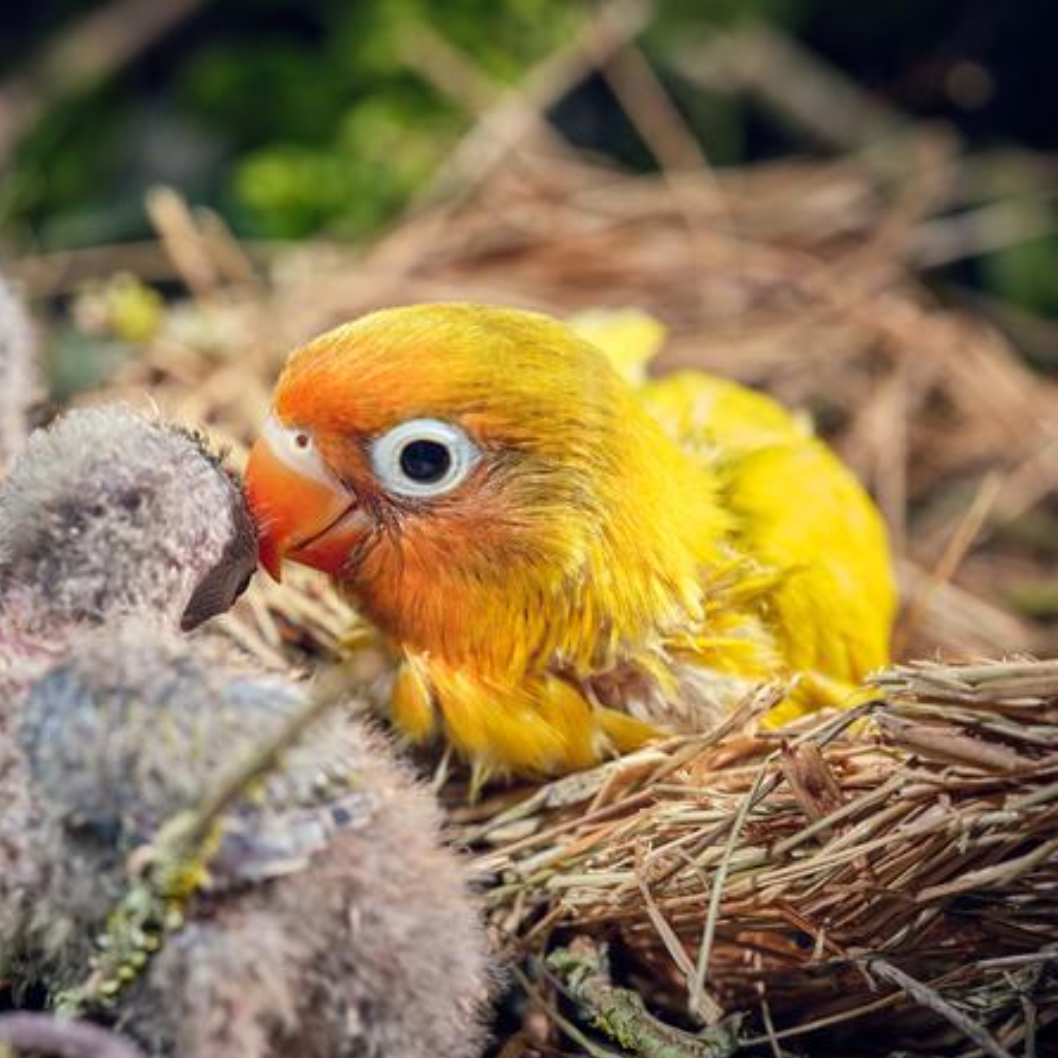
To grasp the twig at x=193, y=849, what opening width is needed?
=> 0.6 centimetres
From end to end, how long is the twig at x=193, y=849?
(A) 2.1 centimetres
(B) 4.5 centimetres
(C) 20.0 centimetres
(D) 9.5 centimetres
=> B
